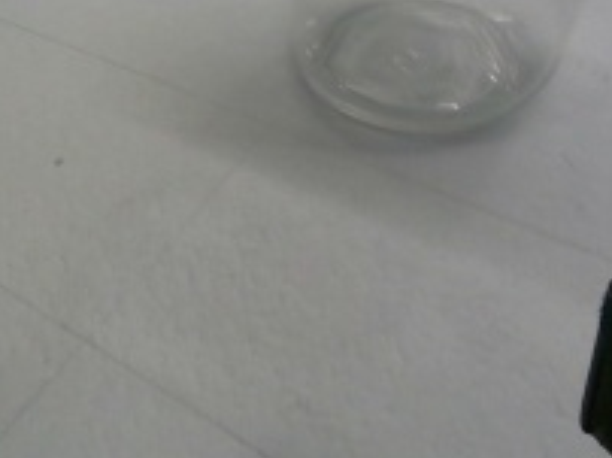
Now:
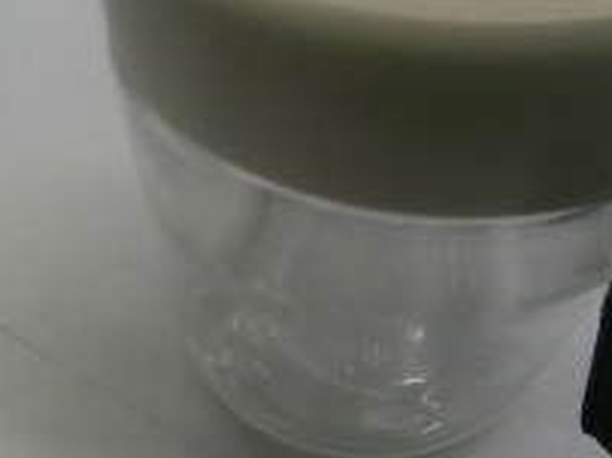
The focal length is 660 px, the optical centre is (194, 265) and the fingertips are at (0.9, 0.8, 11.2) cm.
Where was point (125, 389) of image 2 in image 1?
[246, 103]
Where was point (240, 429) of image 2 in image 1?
[333, 118]
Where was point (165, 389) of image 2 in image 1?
[275, 95]
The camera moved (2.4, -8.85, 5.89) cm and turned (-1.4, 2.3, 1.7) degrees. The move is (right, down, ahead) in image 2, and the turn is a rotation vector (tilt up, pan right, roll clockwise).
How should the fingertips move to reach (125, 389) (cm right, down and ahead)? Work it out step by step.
In image 1: (246, 103)
Lens distortion: small
Corrected for the turn = (246, 103) rotated by (1.4, -2.3, -1.7) degrees = (215, 85)
Shift in y = 85 - 389 = -304 px
Pixels from centre = 85 - 265 = -180 px
Depth = (focal length * move down - pixels from centre * move ahead) / shift = (660 * (-8.85) - (-180) * 5.89) / (-304) = (-5841 - (-1060.2)) / (-304) = -4780.8 / (-304) = 15.7 cm
Right of the camera = (x - centre x) * depth / focal length = (125 - 194) * 15.7 / 660 = -1.6 cm
Down from the camera = (y - centre y) * depth / focal length = (389 - 265) * 15.7 / 660 = 2.9 cm
From the fingertips = (right, down, depth) - fingertips = (-1.6, 2.9, 15.7) - (0.9, 0.8, 11.2) = (-2.5, 2.1, 4.5) cm
Between the fingers? no
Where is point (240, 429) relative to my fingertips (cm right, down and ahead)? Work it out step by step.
In image 1: (333, 118)
Lens distortion: small
Corrected for the turn = (333, 118) rotated by (1.4, -2.3, -1.7) degrees = (302, 98)
Shift in y = 98 - 429 = -331 px
Pixels from centre = 98 - 265 = -167 px
Depth = (focal length * move down - pixels from centre * move ahead) / shift = (660 * (-8.85) - (-167) * 5.89) / (-331) = (-5841 - (-983.63)) / (-331) = -4857.37 / (-331) = 14.7 cm
Right of the camera = (x - centre x) * depth / focal length = (240 - 194) * 14.7 / 660 = 1.0 cm
Down from the camera = (y - centre y) * depth / focal length = (429 - 265) * 14.7 / 660 = 3.7 cm
From the fingertips = (right, down, depth) - fingertips = (1.0, 3.7, 14.7) - (0.9, 0.8, 11.2) = (0.1, 2.9, 3.5) cm
Between the fingers? no
